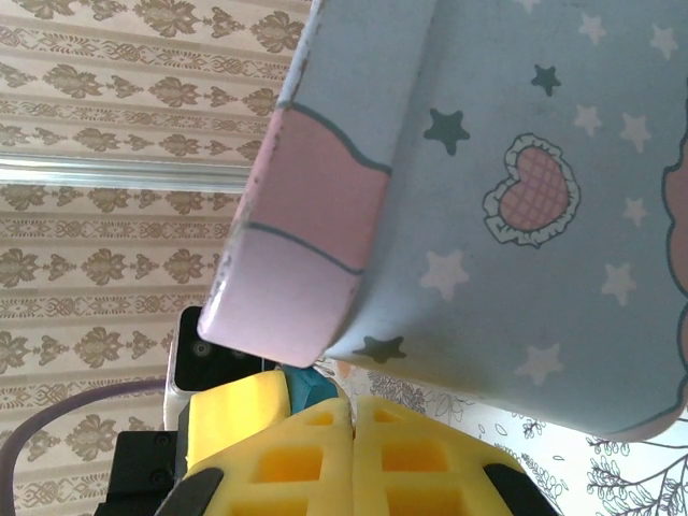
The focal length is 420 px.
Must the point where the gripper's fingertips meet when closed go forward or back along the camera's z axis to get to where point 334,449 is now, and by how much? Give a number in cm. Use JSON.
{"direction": "back", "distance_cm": 2.5}

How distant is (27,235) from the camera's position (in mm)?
722

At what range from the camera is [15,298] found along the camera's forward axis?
2.259 feet

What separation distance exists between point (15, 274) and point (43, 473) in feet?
1.06

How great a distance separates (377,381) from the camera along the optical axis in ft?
0.95

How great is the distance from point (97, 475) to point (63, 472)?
4.7 centimetres

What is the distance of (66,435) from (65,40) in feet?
1.88

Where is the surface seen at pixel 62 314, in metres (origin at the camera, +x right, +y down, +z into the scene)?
(-0.480, 0.096, 0.701)

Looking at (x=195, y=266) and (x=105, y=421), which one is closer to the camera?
(x=105, y=421)

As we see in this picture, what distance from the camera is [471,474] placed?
6.1cm

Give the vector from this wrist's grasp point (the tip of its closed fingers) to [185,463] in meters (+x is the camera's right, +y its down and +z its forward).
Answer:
(-0.052, 0.029, 0.037)

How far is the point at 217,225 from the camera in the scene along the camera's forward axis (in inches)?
32.65

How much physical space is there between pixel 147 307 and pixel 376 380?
0.59 metres

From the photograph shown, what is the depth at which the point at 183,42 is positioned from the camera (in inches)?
21.47

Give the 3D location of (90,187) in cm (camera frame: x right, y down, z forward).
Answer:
(-47.9, -13.1, 77.8)

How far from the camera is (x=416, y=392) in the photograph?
0.24 m

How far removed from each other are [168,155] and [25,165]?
239 millimetres

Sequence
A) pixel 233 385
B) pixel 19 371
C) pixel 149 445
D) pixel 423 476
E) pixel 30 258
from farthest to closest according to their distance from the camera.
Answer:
1. pixel 30 258
2. pixel 19 371
3. pixel 149 445
4. pixel 233 385
5. pixel 423 476

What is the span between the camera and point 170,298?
76.0 centimetres

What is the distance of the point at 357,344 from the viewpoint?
8.0 centimetres

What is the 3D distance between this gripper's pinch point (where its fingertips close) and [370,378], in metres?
0.22

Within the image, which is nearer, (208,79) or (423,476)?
(423,476)

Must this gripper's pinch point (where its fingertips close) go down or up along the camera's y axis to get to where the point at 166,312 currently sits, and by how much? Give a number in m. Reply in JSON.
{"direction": "down", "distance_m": 0.062}

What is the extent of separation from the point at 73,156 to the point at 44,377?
0.38 meters

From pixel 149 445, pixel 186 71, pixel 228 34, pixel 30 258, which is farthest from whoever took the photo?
pixel 30 258

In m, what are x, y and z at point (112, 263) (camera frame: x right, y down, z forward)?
(-0.422, 0.011, 0.750)
